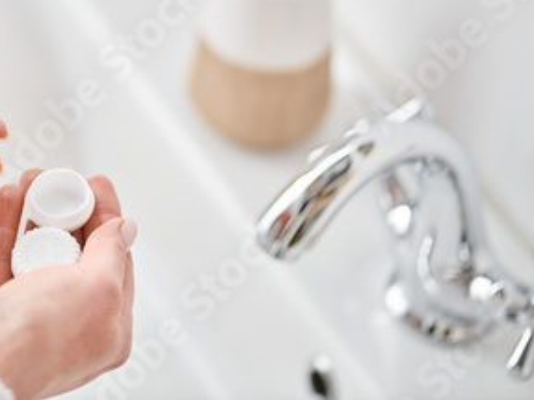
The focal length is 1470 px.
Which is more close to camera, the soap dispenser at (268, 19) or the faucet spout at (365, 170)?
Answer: the faucet spout
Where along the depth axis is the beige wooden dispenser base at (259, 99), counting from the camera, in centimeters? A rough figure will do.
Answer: approximately 85 centimeters
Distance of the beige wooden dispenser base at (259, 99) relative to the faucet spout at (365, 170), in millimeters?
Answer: approximately 156 millimeters
